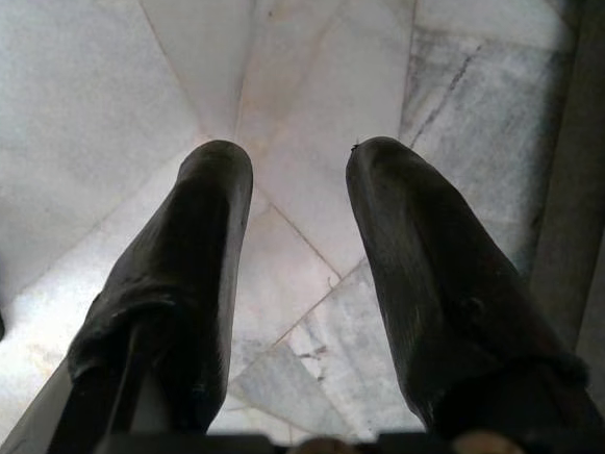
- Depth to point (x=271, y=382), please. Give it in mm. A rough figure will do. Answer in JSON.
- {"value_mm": 669}
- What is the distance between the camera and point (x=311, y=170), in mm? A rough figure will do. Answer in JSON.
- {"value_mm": 622}
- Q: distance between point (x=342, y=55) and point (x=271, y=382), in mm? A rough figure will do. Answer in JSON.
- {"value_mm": 516}
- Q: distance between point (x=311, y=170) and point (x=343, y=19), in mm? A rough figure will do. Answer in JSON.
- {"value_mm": 230}
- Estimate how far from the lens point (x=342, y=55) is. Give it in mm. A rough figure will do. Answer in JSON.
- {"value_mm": 615}
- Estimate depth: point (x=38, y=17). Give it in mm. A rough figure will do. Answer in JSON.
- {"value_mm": 554}
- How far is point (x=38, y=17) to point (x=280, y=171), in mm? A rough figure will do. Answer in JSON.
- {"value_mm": 396}
